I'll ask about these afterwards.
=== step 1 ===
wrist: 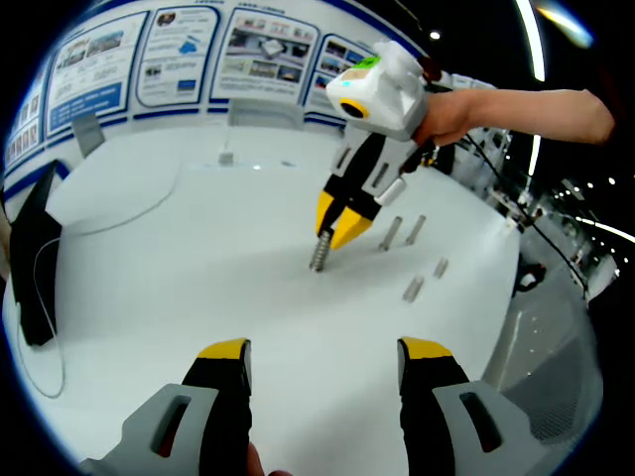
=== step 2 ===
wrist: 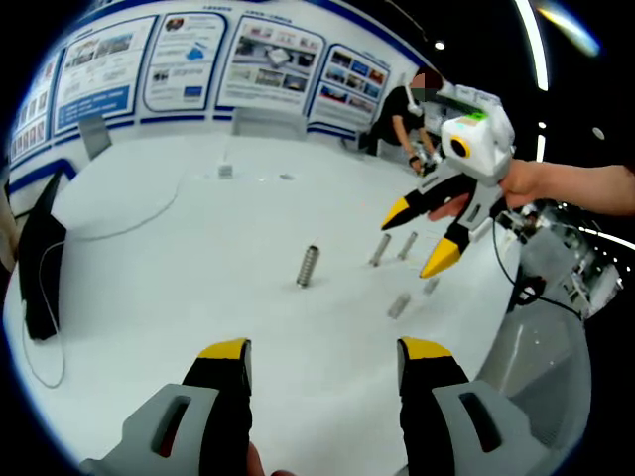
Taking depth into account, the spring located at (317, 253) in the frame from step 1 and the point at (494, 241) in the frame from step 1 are 72.2 cm apart.
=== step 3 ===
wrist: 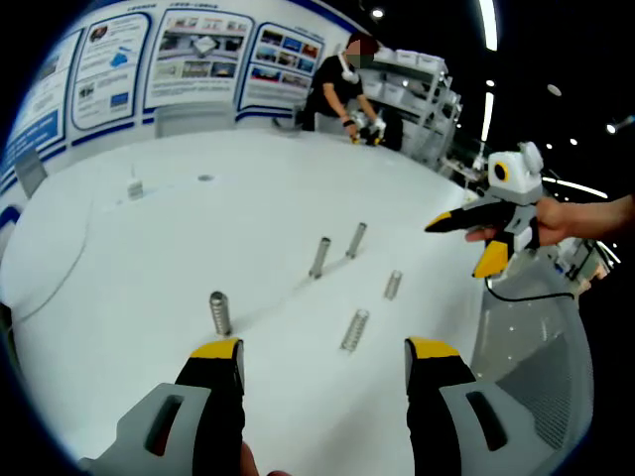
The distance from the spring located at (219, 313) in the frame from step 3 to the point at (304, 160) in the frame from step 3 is 61.0 cm.
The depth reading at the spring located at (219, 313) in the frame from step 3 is 14.9 cm.
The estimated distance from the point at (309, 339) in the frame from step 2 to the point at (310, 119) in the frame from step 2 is 238.5 cm.
